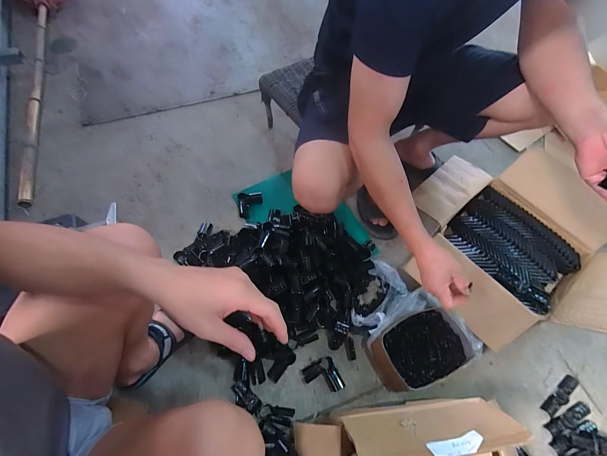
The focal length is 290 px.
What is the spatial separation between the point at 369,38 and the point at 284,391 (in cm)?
82.3

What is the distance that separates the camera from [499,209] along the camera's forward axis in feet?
2.77

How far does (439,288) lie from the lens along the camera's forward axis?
1.846 feet

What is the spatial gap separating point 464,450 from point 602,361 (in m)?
0.61

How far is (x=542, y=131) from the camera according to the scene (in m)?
1.12

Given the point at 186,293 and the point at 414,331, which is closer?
the point at 186,293

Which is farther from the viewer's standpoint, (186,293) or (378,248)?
(378,248)

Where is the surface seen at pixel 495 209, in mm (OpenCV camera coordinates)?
(566, -54, 843)

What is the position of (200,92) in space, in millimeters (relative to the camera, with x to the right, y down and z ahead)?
(-409, -536, 1127)

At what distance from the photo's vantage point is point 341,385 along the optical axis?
69.1cm

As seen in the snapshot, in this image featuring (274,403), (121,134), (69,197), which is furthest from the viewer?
(121,134)

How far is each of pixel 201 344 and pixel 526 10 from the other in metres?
0.99

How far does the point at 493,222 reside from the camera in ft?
2.71

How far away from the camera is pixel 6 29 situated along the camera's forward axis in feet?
3.91

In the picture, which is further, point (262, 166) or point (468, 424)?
point (262, 166)

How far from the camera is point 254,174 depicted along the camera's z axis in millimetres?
980

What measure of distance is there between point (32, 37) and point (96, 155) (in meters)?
0.63

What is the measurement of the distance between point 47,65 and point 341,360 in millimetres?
1538

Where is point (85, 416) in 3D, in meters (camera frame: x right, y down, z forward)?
(-0.340, 0.294, 0.445)

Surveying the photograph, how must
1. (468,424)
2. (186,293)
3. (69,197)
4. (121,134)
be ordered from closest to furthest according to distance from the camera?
(186,293), (468,424), (69,197), (121,134)

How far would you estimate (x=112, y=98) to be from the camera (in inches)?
43.37

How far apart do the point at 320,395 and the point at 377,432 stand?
0.21 metres

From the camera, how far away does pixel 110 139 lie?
100.2 centimetres
